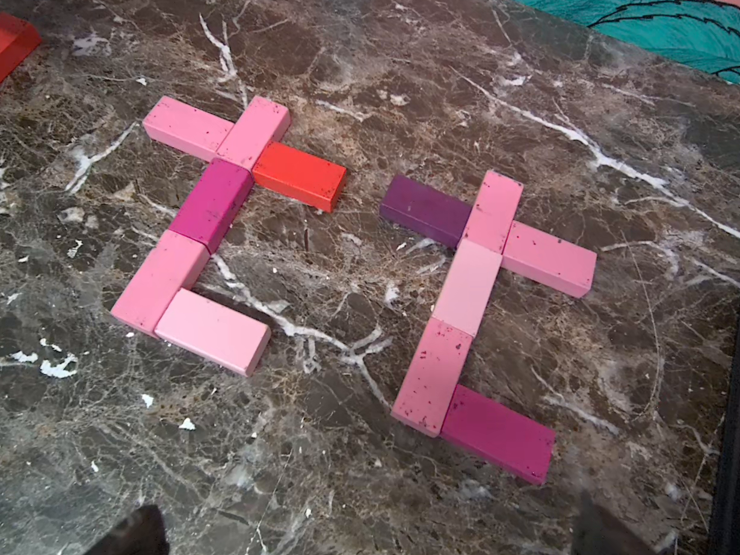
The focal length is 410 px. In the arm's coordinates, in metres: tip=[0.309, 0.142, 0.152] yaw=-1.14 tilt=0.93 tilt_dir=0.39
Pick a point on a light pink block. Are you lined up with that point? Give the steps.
Light pink block: pixel (265, 121)
Spot straight below the gripper: (351, 516)
Offset right in the picture ≈ -0.073 m
Offset up in the picture ≈ 0.241 m
Picture right, in the arm's axes = (cos(yaw), sin(yaw)) = (cos(-1.14), sin(-1.14)) = (0.418, -0.909)
Picture up, in the arm's axes = (-sin(yaw), cos(yaw)) = (0.909, 0.418)
Move = offset right × picture right + offset up × picture up = -0.073 × (0.418, -0.909) + 0.241 × (0.909, 0.418) = (0.189, 0.167) m
Goal = tip + move = (0.309, 0.142) + (0.189, 0.167) = (0.498, 0.309) m
Length of the move = √(0.189² + 0.167²) = 0.252 m
Lined up (within 0.02 m)? 0.252 ≥ 0.02, so no
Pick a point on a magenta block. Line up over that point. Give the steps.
Magenta block: pixel (513, 442)
Spot straight below the gripper: (351, 516)
Offset right in the picture ≈ 0.089 m
Offset up in the picture ≈ 0.035 m
Picture right, in the arm's axes = (cos(yaw), sin(yaw)) = (cos(-1.14), sin(-1.14)) = (0.418, -0.909)
Picture up, in the arm's axes = (-sin(yaw), cos(yaw)) = (0.909, 0.418)
Move = offset right × picture right + offset up × picture up = 0.089 × (0.418, -0.909) + 0.035 × (0.909, 0.418) = (0.069, -0.066) m
Goal = tip + move = (0.309, 0.142) + (0.069, -0.066) = (0.378, 0.076) m
Length of the move = √(0.069² + (-0.066)²) = 0.095 m
Lined up already (within 0.02 m)? 0.095 ≥ 0.02, so no
